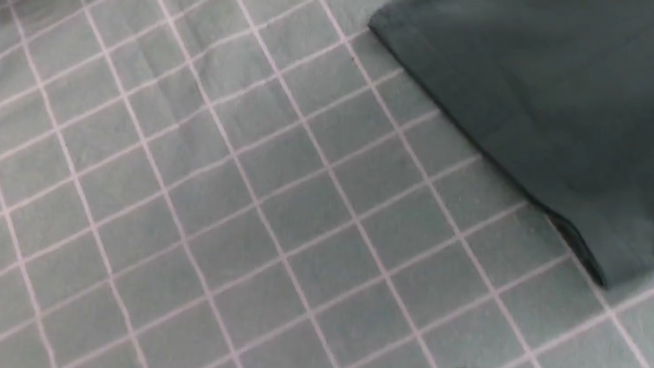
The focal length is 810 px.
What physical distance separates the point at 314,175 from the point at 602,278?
179mm

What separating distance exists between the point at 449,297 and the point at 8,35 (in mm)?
363

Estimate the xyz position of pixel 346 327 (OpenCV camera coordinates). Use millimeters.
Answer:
(10, 79, 442)

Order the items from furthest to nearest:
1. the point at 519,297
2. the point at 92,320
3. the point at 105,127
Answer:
the point at 105,127
the point at 92,320
the point at 519,297

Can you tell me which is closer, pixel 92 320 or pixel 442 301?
pixel 442 301

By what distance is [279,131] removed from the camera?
50.5cm

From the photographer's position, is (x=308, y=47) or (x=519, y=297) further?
(x=308, y=47)

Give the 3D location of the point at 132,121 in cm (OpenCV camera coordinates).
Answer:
(-12.2, -3.9, 53.7)

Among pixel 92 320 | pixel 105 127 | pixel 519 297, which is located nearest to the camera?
pixel 519 297

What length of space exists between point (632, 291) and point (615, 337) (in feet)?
0.088

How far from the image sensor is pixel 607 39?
0.452m

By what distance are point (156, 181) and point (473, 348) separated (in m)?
0.222

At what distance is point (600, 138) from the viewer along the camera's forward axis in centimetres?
42.9

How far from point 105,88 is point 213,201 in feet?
0.392

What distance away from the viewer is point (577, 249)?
423mm

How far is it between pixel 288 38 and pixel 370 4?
0.188 ft

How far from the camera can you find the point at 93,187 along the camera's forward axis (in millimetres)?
523

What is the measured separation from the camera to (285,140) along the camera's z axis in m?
0.501

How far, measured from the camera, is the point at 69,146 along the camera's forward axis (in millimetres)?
541

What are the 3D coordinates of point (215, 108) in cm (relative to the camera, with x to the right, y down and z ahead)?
(-6.9, -4.7, 52.4)

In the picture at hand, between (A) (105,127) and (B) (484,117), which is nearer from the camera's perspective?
(B) (484,117)

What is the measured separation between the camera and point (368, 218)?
0.465 metres

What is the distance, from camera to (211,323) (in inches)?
18.27
